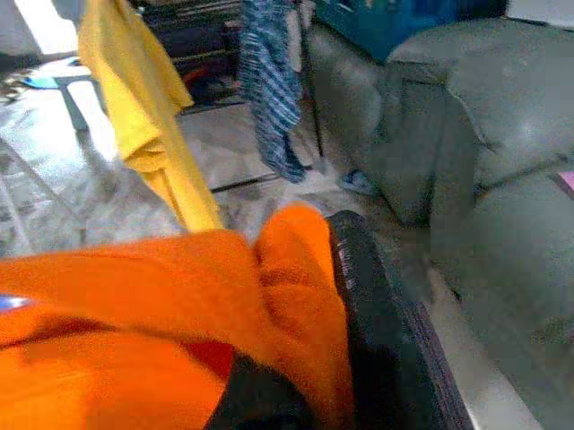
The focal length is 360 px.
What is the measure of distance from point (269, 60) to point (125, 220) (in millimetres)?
756

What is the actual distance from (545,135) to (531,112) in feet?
0.148

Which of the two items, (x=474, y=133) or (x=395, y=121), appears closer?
(x=474, y=133)

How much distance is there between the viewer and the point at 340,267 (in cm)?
6.4

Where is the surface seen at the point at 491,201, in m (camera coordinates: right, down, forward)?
(0.331, -0.016, 0.585)

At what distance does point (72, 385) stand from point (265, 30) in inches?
25.27

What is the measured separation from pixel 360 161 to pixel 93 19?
2.243 ft

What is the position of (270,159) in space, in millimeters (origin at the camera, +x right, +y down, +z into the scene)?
(-38, -124, 871)

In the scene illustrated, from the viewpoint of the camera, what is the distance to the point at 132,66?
62.7 centimetres

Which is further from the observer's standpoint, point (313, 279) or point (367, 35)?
point (367, 35)

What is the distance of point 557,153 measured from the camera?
59.6 centimetres

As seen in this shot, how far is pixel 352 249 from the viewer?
2.58 inches

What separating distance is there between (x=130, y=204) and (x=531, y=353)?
114.1cm

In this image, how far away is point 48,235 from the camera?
1144 millimetres

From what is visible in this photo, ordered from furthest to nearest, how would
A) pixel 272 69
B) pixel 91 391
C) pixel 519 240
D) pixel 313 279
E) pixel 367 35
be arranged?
pixel 367 35, pixel 272 69, pixel 519 240, pixel 91 391, pixel 313 279

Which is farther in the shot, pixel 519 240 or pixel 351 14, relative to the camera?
pixel 351 14

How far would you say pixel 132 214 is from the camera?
1184 mm

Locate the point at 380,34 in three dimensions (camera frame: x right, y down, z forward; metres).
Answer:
(0.219, -0.409, 0.841)

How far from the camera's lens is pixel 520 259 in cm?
53.1

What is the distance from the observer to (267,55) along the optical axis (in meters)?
0.666

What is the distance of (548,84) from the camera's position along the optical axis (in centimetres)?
58.8

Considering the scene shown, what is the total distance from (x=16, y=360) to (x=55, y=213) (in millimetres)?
1305

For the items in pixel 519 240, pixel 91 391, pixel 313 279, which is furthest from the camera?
pixel 519 240
